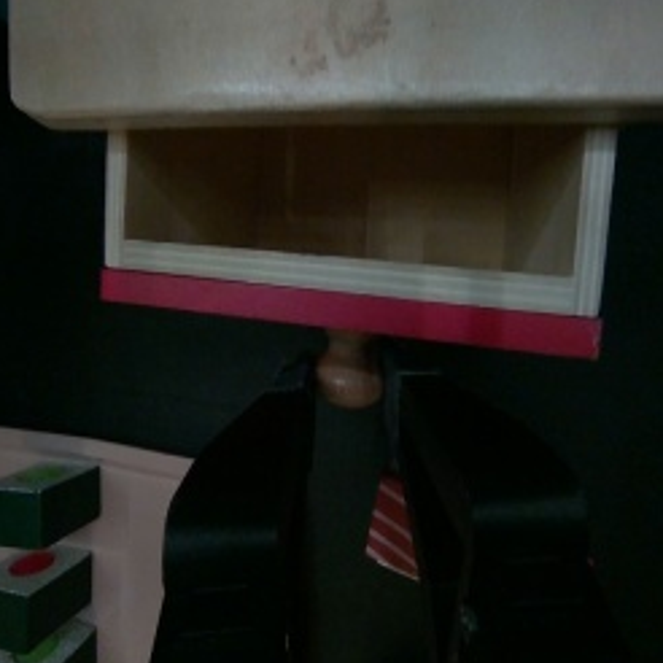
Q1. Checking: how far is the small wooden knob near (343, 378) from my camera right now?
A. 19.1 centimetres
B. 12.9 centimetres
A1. B

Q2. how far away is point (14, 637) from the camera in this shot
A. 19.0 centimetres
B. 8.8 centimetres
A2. A

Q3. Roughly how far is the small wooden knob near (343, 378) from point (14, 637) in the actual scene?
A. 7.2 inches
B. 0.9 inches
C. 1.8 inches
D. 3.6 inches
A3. A

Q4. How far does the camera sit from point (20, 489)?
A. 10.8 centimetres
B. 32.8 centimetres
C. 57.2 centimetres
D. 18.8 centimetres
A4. D

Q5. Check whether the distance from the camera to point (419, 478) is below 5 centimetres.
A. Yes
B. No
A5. B

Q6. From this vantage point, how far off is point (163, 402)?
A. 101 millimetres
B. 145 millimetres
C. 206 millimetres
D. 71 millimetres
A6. C

